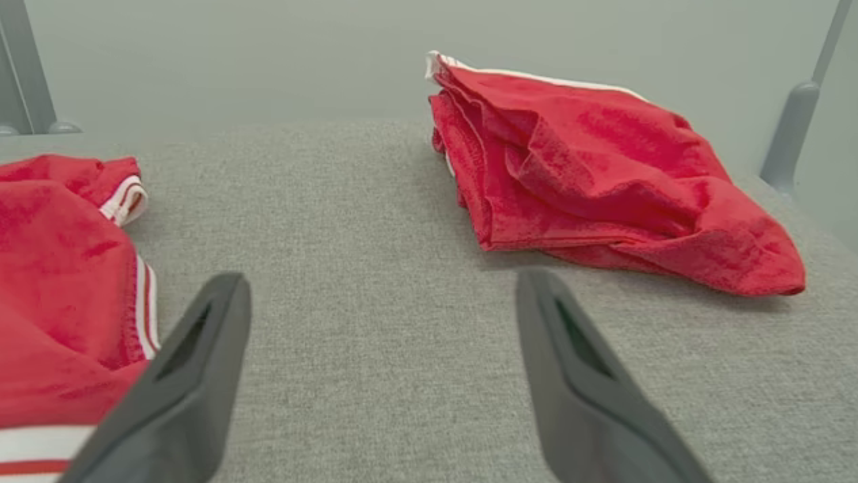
Is the red cloth at (590,177) narrower than a width of 0.3 m?
Yes

which direction does the red cloth at (590,177) have to move sideways to be centered in the pic?
Left

